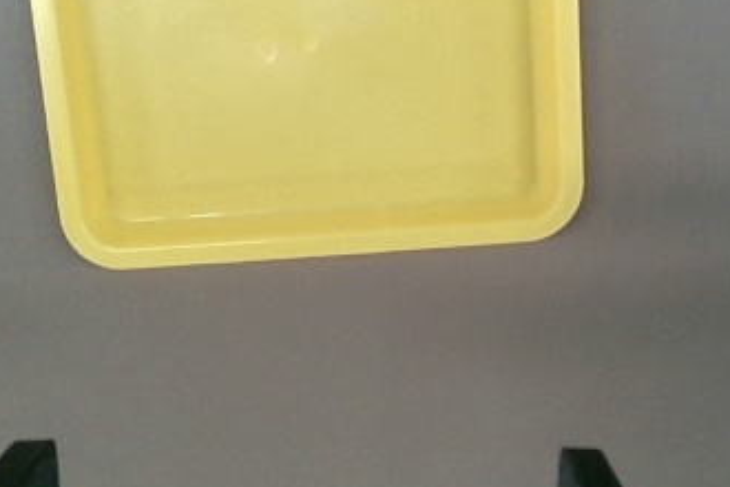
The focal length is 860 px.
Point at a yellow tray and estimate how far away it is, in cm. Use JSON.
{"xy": [306, 27], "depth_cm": 55.2}
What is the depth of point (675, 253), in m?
0.58
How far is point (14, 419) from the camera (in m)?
0.60
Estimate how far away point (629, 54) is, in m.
0.56
